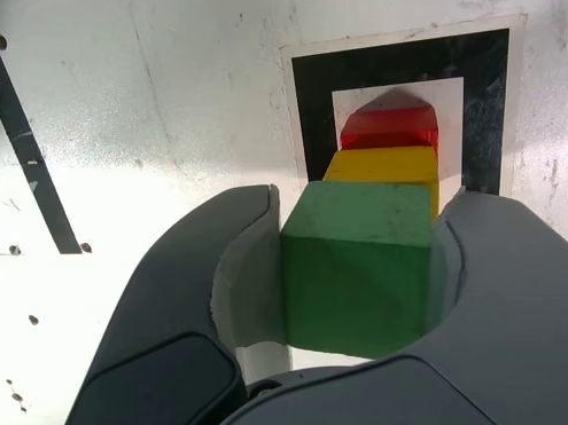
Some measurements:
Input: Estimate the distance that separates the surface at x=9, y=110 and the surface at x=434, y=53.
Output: 0.246 m.
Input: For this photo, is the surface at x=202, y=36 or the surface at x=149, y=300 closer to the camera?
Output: The surface at x=149, y=300.
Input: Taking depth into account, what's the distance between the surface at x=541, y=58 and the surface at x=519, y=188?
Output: 0.060 m.
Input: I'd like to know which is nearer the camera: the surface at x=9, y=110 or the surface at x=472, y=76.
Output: The surface at x=472, y=76.
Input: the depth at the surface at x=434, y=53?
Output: 0.205 m.
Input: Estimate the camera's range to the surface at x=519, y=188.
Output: 0.221 m.
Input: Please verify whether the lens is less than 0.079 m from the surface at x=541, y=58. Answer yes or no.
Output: No.
